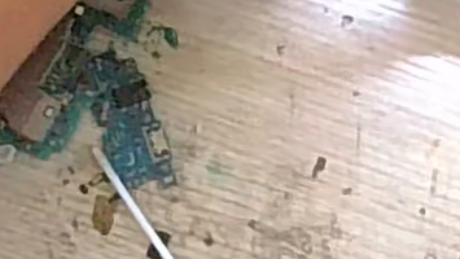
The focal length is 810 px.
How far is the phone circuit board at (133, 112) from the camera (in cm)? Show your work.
Edge pixels: (101, 53), (147, 185)
Physical span ≈ 4.5 cm
Apparent span = sqrt((147 - 101)^2 + (185 - 53)^2) = 140 px
Distance from the camera = focal length * physical span / apparent span = 810 * 4.5 / 140 = 26.0 cm
